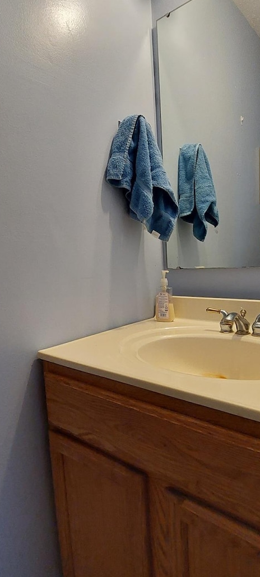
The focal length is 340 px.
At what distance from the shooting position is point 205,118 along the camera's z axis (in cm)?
118

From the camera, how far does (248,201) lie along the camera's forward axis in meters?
1.10

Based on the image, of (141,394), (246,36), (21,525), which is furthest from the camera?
(246,36)

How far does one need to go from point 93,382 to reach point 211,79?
3.56 ft

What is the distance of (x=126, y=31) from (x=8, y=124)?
2.09 ft

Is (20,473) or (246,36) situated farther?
(246,36)

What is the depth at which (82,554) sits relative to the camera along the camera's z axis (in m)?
0.86

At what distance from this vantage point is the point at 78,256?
99 centimetres

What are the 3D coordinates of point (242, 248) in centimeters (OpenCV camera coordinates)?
(38, -13, 111)

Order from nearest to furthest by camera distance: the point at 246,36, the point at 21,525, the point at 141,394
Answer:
the point at 141,394, the point at 21,525, the point at 246,36

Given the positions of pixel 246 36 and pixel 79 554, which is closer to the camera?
pixel 79 554

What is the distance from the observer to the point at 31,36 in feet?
2.79

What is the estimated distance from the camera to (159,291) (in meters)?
1.29

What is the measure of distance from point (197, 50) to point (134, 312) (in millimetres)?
951

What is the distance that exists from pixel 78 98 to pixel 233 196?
58cm

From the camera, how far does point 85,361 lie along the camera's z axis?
774 mm

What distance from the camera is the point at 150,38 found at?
4.10 feet

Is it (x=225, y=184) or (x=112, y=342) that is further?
(x=225, y=184)

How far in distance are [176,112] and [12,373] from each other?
106 cm

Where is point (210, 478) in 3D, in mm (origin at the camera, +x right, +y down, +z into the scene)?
(136, 322, 555)

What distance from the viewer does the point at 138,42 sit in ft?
3.91

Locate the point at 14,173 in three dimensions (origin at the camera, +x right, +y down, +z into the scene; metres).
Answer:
(-0.28, -0.28, 0.82)

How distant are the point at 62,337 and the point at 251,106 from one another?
0.92 metres
